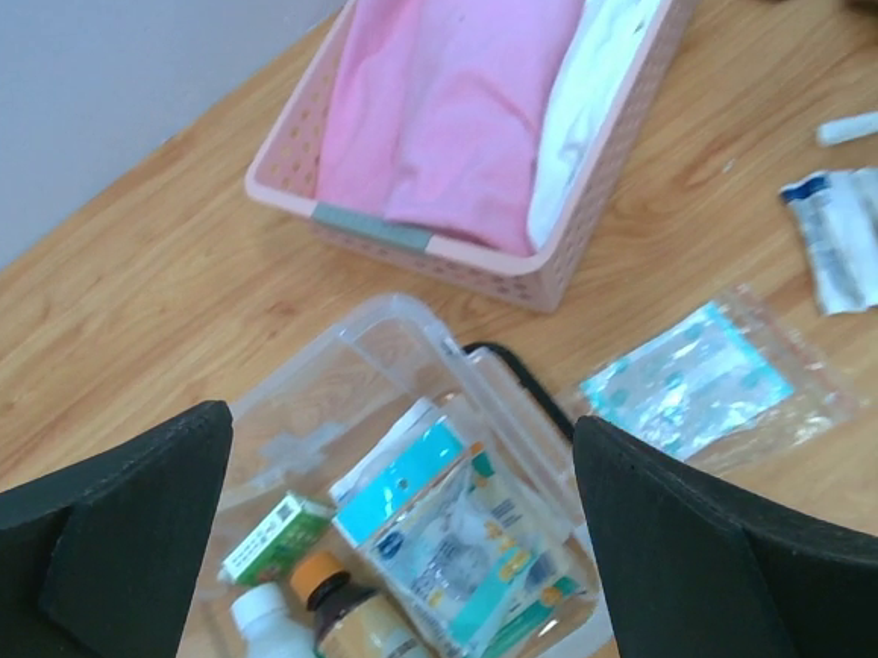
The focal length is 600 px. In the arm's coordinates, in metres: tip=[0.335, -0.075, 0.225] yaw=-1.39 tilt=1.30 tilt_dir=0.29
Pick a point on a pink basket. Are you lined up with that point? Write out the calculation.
Pink basket: pixel (279, 181)
Going straight down, the gripper lands at: (524, 515)
Gap right in the image ≈ -0.147 m
Gap up in the image ≈ 0.218 m
Image right, in the arm's axes = (cos(yaw), sin(yaw)) = (cos(-1.39), sin(-1.39)) = (0.180, -0.984)
Image up, in the arm's axes = (-sin(yaw), cos(yaw)) = (0.984, 0.180)
Move = gap right · image right + gap up · image up = -0.147 · (0.180, -0.984) + 0.218 · (0.984, 0.180) = (0.188, 0.184) m
Goal = tip + move = (0.335, -0.075) + (0.188, 0.184) = (0.523, 0.109) m
Length of the move = √(0.188² + 0.184²) = 0.263 m
Lined up (within 0.02 m)? 0.263 ≥ 0.02, so no
